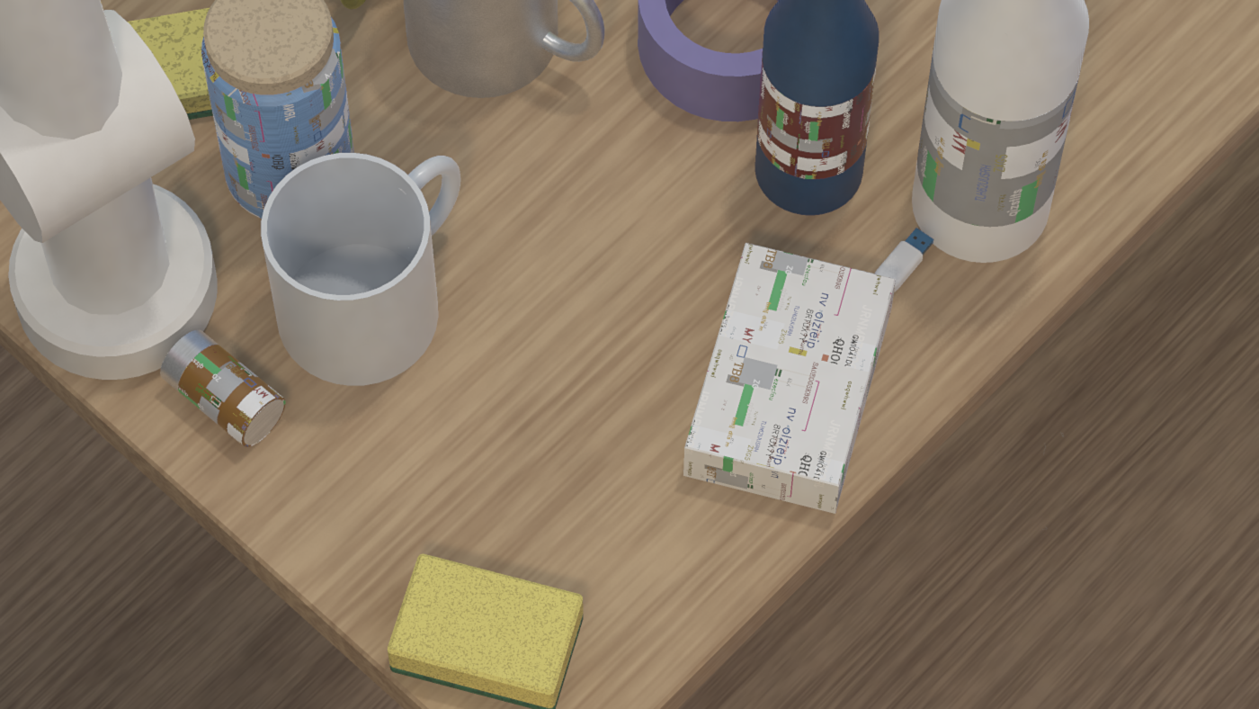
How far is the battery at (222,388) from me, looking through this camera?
roughly 1.89 metres
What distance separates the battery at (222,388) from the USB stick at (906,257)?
roughly 0.38 metres
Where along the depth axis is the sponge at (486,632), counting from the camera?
roughly 1.83 metres
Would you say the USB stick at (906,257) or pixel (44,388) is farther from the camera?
pixel (44,388)
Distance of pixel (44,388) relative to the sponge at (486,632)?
roughly 1.23 metres
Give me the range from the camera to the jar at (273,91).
roughly 1.85 metres
